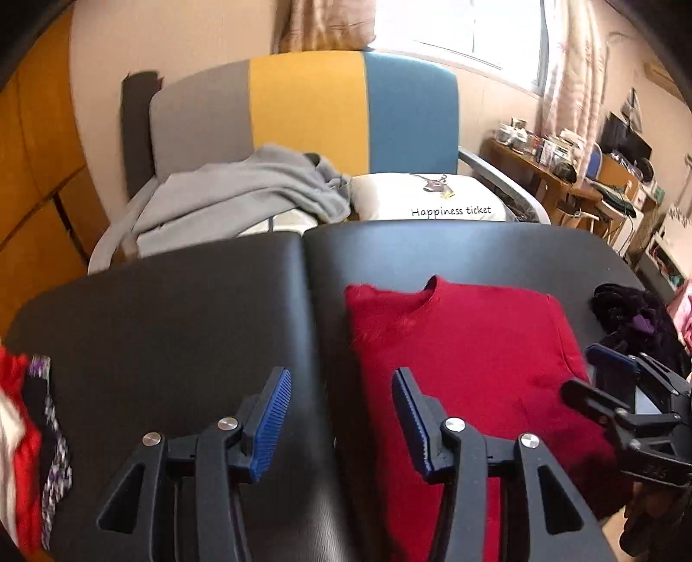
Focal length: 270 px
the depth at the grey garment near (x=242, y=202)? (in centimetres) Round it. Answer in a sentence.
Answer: The grey garment near (x=242, y=202) lies at roughly 60cm from the camera.
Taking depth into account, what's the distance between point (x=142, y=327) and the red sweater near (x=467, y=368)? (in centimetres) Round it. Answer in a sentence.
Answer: The real-world distance between point (x=142, y=327) and the red sweater near (x=467, y=368) is approximately 38cm.
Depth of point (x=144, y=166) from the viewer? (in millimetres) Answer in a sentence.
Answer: From the viewpoint of this photo, point (x=144, y=166) is 707mm away.
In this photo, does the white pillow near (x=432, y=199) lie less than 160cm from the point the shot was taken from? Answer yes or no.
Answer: yes
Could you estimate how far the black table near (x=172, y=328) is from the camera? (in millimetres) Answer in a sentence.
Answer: In camera coordinates, the black table near (x=172, y=328) has a depth of 287mm.
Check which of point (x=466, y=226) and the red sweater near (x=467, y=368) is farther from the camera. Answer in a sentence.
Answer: As for point (x=466, y=226) and the red sweater near (x=467, y=368), the farther away is point (x=466, y=226).
